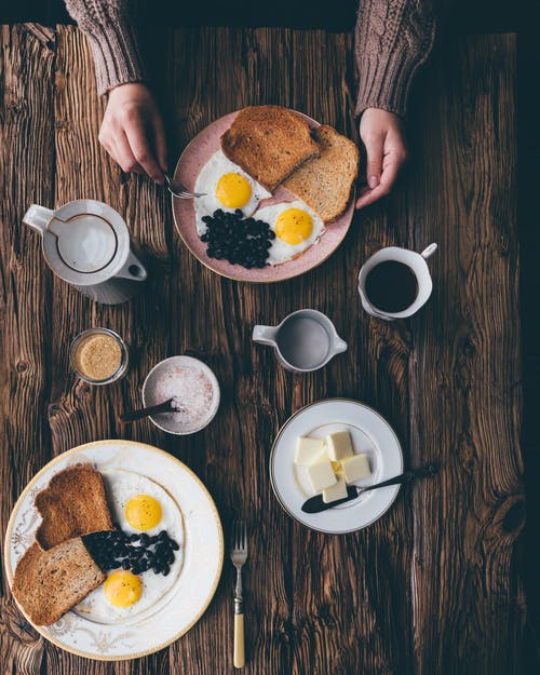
By my estimate, the silver fork at [238, 591] is 89.6 cm from the camera.
The distance from the butter knife at [360, 490] to the white saucer at [362, 442] is 5.7 cm.
The real-world distance between the spot at pixel [336, 140] and the white ceramic teapot at [89, 248] is approximately 32.5 cm.
The distance between the camera and the pink ceramic plate at [224, 267] comes out to 90.4 cm.
